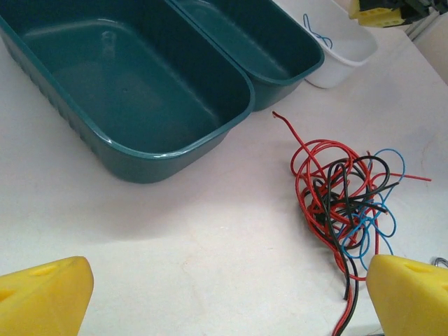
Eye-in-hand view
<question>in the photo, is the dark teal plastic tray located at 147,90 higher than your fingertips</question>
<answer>Yes.</answer>
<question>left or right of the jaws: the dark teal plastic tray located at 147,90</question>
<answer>The answer is left.</answer>
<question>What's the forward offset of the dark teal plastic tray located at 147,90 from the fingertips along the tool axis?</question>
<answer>Still 0.24 metres.</answer>
